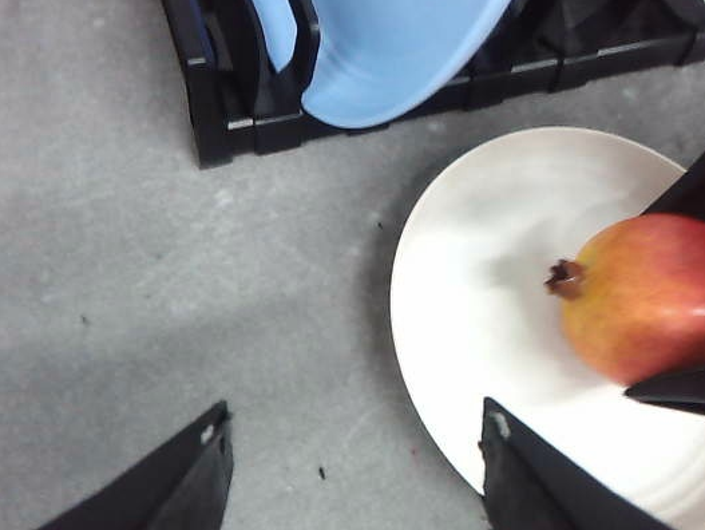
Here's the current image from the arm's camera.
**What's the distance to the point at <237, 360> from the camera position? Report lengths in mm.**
280 mm.

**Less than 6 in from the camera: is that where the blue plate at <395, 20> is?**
No.

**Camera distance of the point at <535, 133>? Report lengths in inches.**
12.5 in.

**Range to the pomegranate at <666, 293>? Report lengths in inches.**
8.7 in.

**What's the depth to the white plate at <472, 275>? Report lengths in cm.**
30.9 cm.

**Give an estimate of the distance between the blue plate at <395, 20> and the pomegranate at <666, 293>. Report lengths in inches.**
6.4 in.

